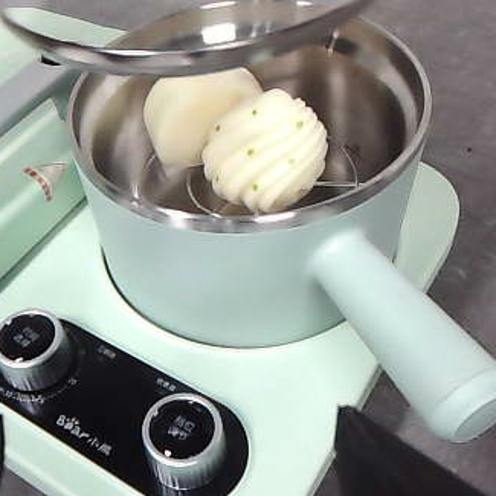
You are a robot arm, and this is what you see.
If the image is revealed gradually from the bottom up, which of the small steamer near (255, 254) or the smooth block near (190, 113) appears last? The smooth block.
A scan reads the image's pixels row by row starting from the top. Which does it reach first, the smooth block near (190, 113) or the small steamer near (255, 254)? The smooth block.
